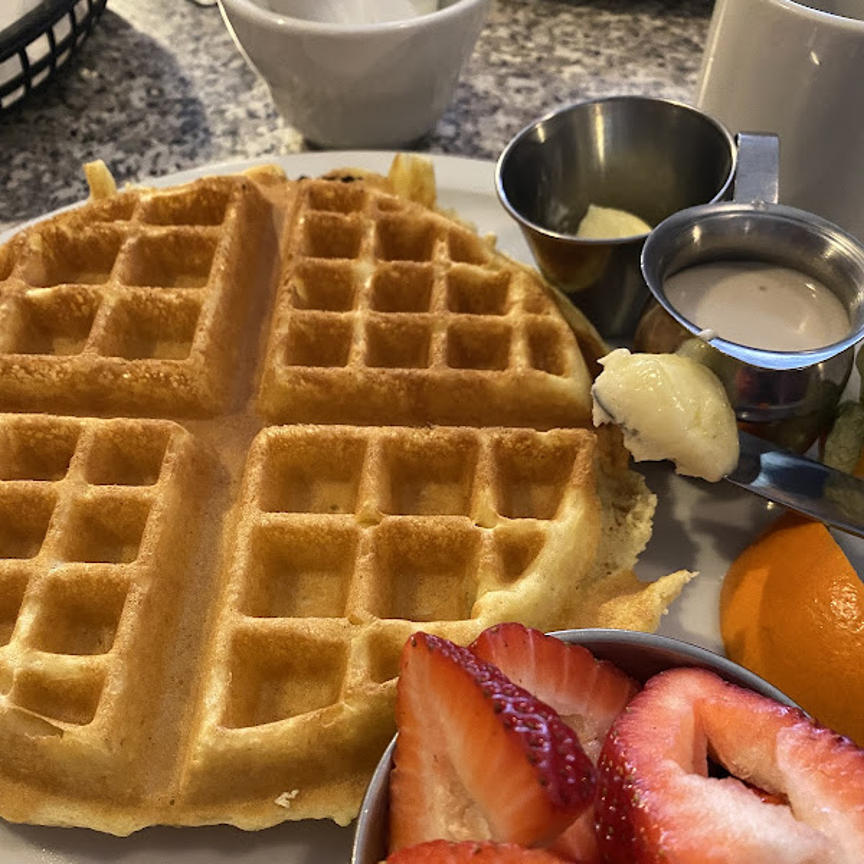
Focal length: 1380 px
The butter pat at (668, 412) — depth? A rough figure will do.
about 302 millimetres
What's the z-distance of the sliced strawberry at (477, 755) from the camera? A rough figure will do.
about 244 millimetres
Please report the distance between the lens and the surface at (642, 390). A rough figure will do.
about 304 millimetres
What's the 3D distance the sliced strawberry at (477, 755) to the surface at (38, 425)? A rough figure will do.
about 145 millimetres
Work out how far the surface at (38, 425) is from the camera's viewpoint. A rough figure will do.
about 329 millimetres
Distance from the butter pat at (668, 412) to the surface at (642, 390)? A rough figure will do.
about 7 millimetres
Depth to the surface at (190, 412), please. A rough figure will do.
about 344 millimetres
